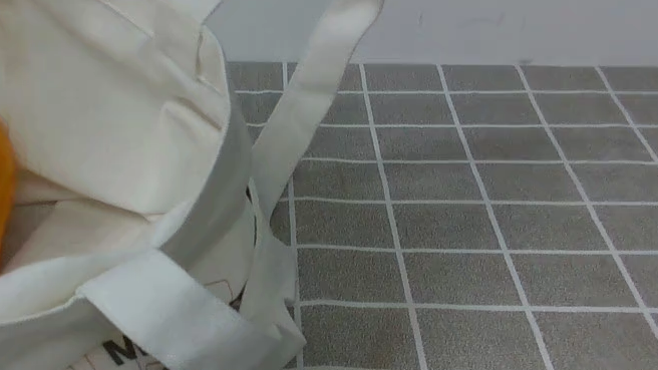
The camera sees point (499,79) at a depth of 596 millimeters.
Between point (499,79) and point (504,12), the distance is 46 millimeters.
The front-to-back separation from point (620,274) back to point (587,92) is 156 millimeters.
The segment joining point (429,276) and point (554,363) has a length of 67 millimeters.
Between point (429,276) and point (504,12), the one that lies farther from the camera is point (504,12).
From where the picture was taken, point (554,363) is about 385 millimeters away.
